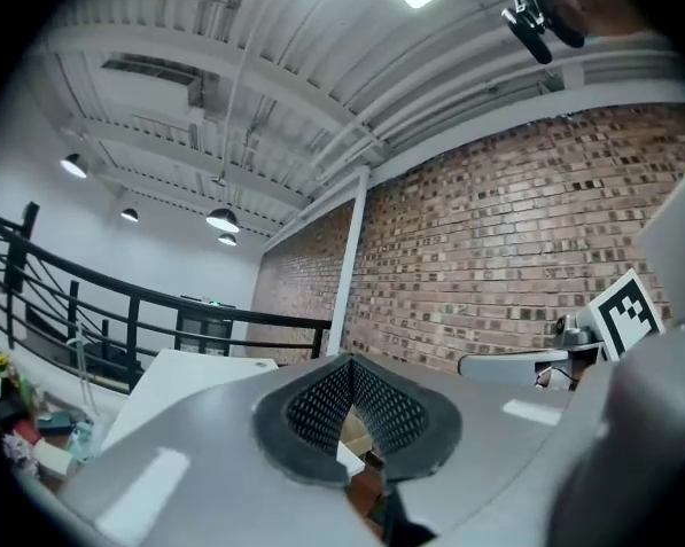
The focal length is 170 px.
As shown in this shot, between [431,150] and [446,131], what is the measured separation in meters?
0.24

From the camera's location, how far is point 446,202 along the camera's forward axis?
0.99 metres

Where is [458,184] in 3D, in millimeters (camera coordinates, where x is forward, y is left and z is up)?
(933, -762, 595)

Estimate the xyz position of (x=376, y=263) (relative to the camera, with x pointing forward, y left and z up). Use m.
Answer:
(1.394, -0.281, 0.085)

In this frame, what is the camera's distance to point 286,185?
2.92 metres

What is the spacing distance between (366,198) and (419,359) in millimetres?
1564

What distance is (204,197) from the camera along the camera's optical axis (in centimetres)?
361.4

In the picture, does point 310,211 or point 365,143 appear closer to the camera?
point 365,143

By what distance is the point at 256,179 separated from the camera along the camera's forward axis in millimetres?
2622

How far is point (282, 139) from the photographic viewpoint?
178.9cm

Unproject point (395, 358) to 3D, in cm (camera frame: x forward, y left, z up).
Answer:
(103.3, -33.8, -55.5)

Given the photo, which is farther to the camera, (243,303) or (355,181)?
(243,303)

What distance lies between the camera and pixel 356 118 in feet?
3.72

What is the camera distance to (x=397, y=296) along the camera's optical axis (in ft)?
3.78

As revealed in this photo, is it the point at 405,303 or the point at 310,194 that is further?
the point at 310,194

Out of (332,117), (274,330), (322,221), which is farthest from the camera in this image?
(274,330)

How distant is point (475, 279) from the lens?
763mm

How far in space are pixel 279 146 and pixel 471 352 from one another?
2.58 m

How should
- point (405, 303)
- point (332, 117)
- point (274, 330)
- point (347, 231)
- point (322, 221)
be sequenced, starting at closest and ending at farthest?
point (405, 303) → point (332, 117) → point (347, 231) → point (322, 221) → point (274, 330)

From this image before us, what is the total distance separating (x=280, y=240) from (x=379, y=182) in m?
3.48

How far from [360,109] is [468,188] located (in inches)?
54.18

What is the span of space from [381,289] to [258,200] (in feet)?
12.20

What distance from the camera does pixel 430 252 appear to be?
1.02 metres
